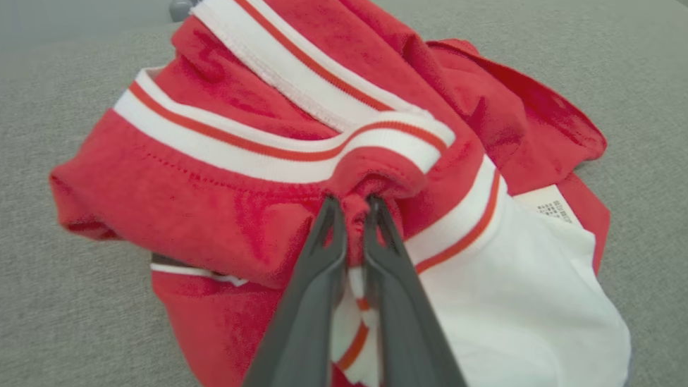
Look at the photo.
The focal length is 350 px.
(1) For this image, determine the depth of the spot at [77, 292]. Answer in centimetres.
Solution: Around 15.3 centimetres.
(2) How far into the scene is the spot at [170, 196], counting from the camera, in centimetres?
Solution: Around 10.2 centimetres.
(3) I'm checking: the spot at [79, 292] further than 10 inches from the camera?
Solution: No.
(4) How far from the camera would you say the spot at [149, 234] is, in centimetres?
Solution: Around 9.8 centimetres.
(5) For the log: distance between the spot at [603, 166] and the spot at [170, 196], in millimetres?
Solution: Around 250 millimetres.
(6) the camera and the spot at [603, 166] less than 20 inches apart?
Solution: Yes.
